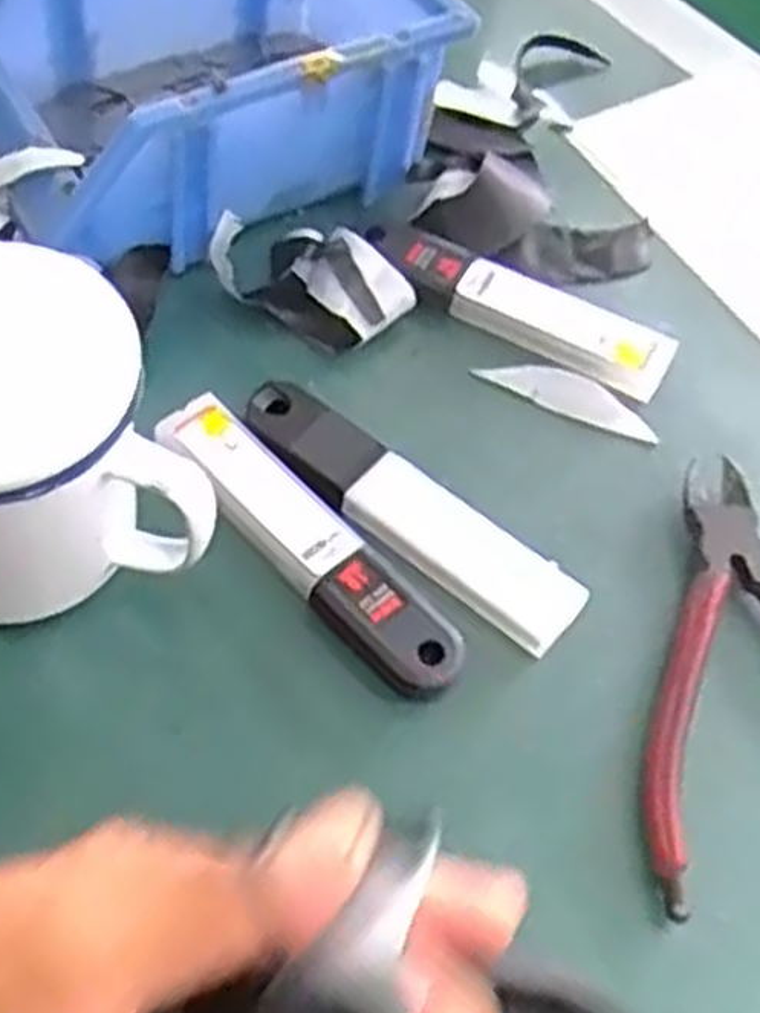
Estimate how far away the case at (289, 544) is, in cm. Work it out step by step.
Edge pixels: (174, 411), (449, 686)
Physical span ≈ 12.6 cm
Span in pixels = √((449 − 174)² + (686 − 411)²) = 389 px
Focal length ≈ 1190 px
Distance = focal length × physical span / span in pixels = 1190 × 12.6 / 389 = 38.5 cm
